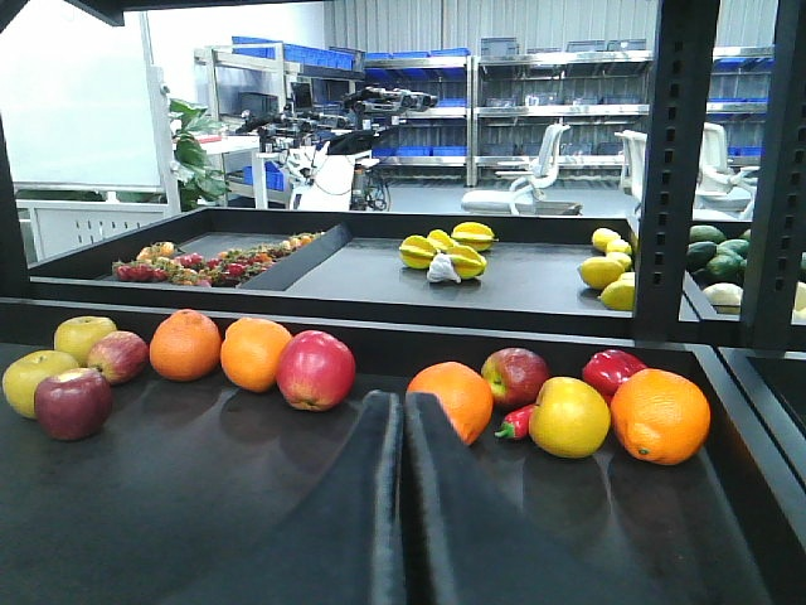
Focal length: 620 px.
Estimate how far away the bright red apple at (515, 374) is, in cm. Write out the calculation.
Physical size: about 6.9 cm
Endpoints: (507, 348), (526, 404)
Size in the image = sqrt((526 - 507)^2 + (404 - 348)^2) = 59 px
Distance = focal length * physical size / size in the image = 620 * 6.9 / 59 = 72.5 cm
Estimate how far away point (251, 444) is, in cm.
69.6
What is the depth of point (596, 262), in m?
1.192
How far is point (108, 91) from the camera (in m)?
1.599
